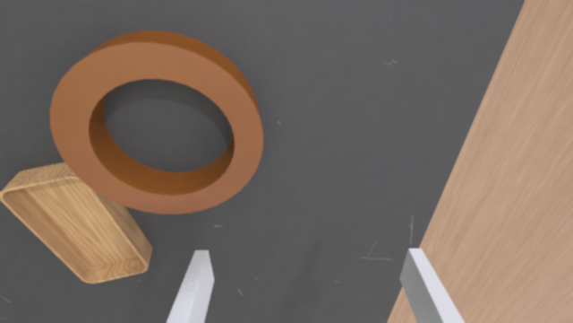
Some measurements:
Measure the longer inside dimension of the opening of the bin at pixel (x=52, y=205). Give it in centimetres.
10
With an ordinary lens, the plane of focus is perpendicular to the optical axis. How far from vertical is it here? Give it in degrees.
53
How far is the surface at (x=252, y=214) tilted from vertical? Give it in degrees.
90
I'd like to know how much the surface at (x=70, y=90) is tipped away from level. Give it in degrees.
0
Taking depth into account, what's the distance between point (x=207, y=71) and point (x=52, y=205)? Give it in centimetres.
15
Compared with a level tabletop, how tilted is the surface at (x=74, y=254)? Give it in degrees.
90
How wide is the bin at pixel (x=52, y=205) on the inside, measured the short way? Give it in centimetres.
5
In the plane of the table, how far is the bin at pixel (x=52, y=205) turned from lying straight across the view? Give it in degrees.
82
